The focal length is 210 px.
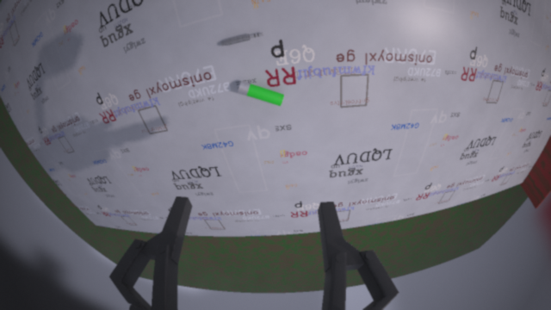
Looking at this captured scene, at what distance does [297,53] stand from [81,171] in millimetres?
500

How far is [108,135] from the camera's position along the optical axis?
0.274 meters

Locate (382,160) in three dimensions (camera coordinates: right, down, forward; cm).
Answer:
(16.5, 0.9, 30.0)

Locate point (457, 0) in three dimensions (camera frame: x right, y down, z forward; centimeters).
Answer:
(21.2, -18.0, 13.4)

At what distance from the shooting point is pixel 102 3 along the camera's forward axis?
0.144 m

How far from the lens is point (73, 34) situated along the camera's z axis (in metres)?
0.160

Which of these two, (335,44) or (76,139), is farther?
(76,139)

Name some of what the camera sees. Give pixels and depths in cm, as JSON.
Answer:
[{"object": "plug", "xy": [239, 39], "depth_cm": 18.7}, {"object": "battery", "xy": [260, 93], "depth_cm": 22.1}]

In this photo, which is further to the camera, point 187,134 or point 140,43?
point 187,134

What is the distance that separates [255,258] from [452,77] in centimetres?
264.1

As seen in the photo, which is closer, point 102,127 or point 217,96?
point 217,96

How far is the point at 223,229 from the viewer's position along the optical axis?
44.1cm

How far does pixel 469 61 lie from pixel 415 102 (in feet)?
0.354

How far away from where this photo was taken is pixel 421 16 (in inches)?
6.30

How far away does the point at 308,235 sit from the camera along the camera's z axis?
6.435 feet

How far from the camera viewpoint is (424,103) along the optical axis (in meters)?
0.231

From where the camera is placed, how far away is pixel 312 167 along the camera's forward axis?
311mm

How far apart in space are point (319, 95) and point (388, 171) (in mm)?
185
